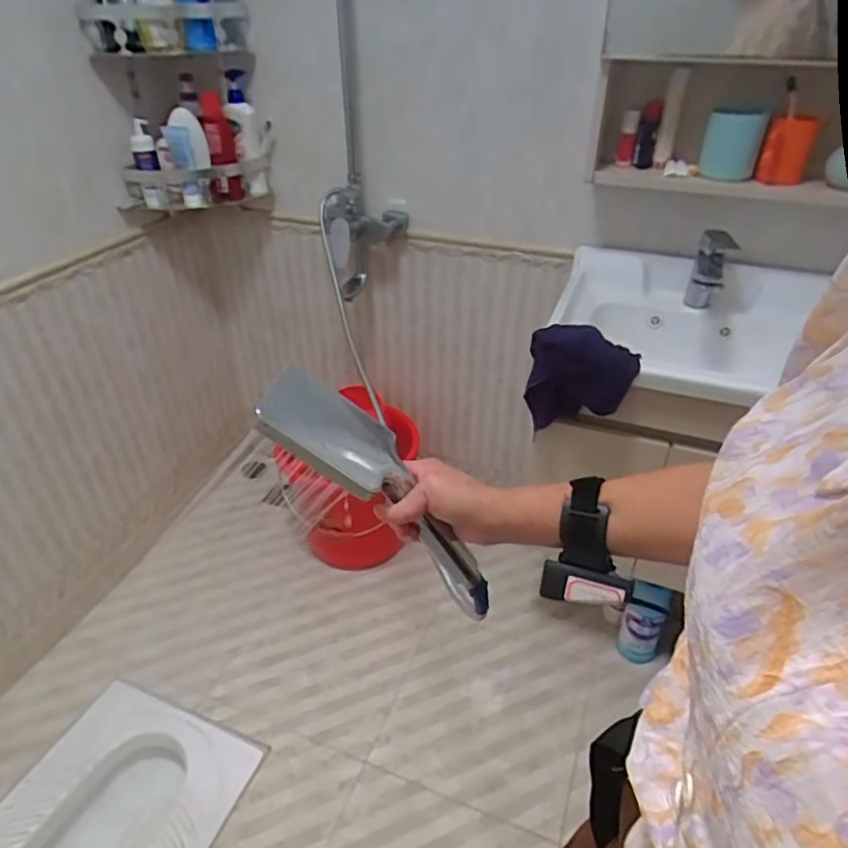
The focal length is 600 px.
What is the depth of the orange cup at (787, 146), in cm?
93.7
